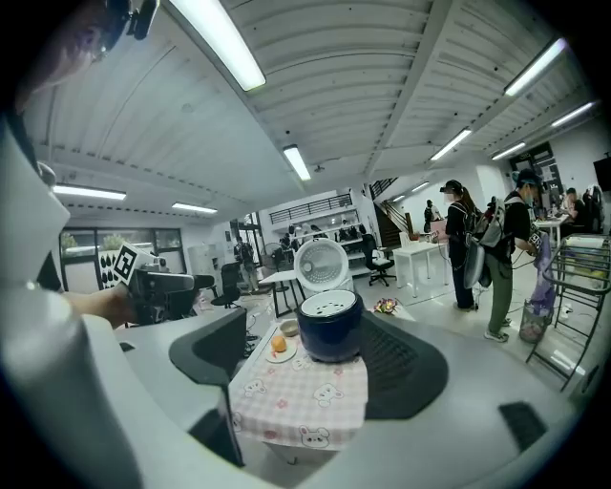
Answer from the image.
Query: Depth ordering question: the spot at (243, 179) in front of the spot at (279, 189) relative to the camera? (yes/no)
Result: yes
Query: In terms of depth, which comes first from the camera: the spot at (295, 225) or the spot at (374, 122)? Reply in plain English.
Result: Of the spot at (295, 225) and the spot at (374, 122), nearest the camera position is the spot at (374, 122).
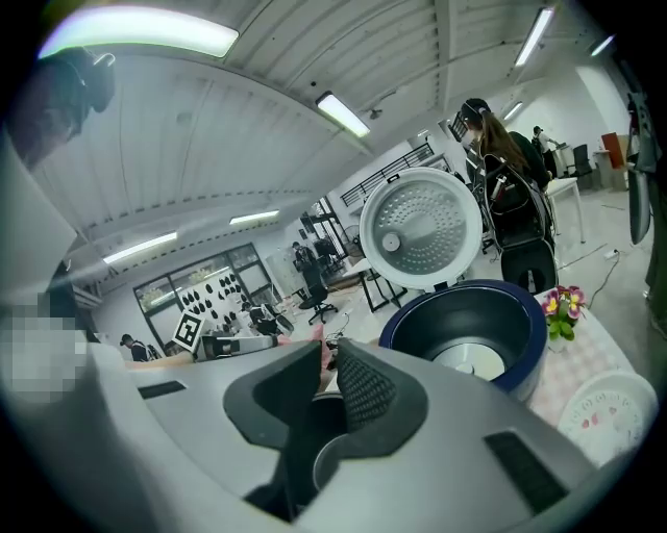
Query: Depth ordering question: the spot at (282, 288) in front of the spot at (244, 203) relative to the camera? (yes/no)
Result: no
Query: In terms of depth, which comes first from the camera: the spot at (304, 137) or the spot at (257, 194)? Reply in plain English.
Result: Of the spot at (304, 137) and the spot at (257, 194), nearest the camera position is the spot at (304, 137).
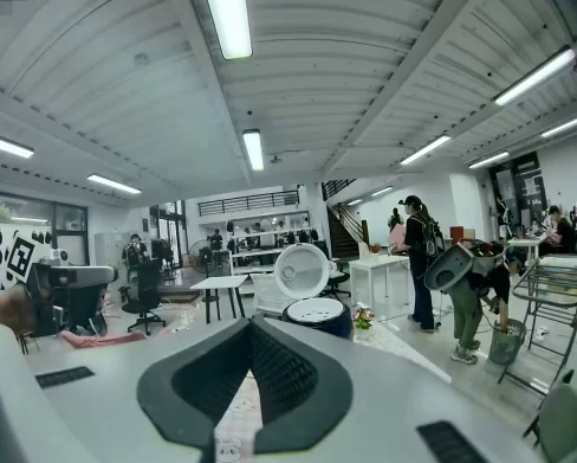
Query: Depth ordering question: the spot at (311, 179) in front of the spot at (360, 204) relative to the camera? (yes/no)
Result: yes
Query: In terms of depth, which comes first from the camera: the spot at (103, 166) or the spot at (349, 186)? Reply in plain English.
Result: Of the spot at (103, 166) and the spot at (349, 186), nearest the camera position is the spot at (103, 166).
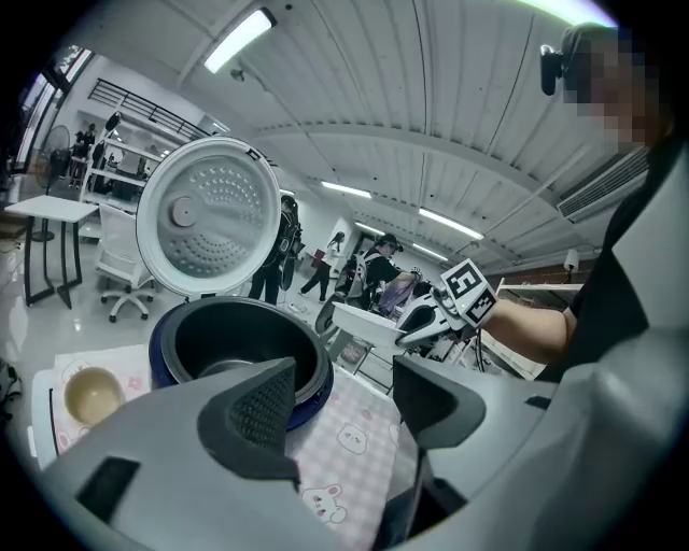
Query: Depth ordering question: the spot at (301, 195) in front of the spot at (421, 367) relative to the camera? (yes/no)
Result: no
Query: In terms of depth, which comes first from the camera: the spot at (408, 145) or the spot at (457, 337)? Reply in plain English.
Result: Of the spot at (408, 145) and the spot at (457, 337), nearest the camera position is the spot at (457, 337).
